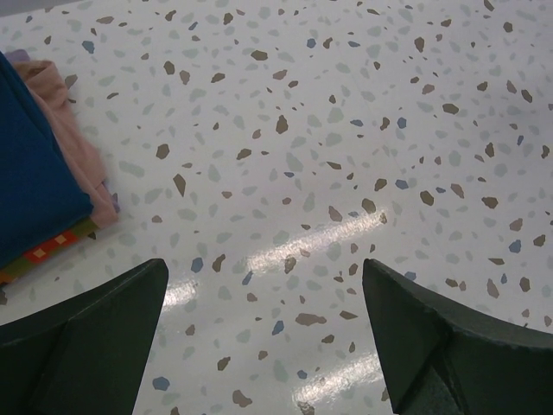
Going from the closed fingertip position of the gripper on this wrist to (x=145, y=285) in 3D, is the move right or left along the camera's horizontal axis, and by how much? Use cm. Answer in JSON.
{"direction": "left", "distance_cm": 4.2}

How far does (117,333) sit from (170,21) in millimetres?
441

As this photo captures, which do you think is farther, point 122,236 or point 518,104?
point 518,104

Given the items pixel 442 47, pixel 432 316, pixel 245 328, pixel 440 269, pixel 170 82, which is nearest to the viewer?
pixel 432 316

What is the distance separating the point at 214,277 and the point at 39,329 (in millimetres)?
273

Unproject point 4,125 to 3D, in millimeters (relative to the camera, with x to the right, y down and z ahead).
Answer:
(-236, -72, 283)

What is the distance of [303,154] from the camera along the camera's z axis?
390 millimetres

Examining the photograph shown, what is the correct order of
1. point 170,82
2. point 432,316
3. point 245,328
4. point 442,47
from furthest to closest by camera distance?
1. point 442,47
2. point 170,82
3. point 245,328
4. point 432,316

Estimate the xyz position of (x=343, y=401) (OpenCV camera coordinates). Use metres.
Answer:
(0.059, 0.183, 0.320)

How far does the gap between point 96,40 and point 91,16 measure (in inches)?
1.48

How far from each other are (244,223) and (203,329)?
114mm

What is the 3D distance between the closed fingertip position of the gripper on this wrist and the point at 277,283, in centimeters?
20.5

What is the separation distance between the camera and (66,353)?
77mm

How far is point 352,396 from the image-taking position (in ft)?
1.056

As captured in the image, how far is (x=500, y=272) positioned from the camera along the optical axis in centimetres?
36.9

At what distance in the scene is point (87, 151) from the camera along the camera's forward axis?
0.336m

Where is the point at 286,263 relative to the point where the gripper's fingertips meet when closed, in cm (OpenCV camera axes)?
(1.3, 3.1, 20.5)

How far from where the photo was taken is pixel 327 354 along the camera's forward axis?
1.086ft

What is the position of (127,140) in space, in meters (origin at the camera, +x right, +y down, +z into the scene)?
(-0.175, -0.079, 0.378)

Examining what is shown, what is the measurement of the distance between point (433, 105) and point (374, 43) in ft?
0.373

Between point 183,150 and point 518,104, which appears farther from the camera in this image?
point 518,104

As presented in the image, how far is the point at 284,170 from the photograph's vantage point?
0.383 m

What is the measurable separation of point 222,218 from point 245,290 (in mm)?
80

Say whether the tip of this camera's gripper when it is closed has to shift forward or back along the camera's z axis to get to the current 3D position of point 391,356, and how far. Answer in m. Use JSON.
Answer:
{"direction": "back", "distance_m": 0.037}

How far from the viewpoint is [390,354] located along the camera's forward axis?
0.113 meters

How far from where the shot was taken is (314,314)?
341 millimetres

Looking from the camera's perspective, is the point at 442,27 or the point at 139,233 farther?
the point at 442,27
